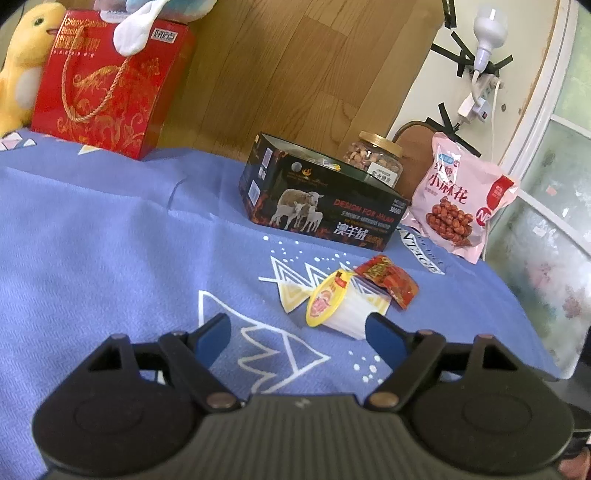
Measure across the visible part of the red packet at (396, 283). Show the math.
True size ~ 7.0 cm
Opposite edges: (367, 261), (414, 297)
Size in pixels = sqrt((414 - 367)**2 + (297 - 261)**2) = 59 px
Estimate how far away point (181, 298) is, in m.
0.164
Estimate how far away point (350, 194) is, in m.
0.314
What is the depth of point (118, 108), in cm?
26.0
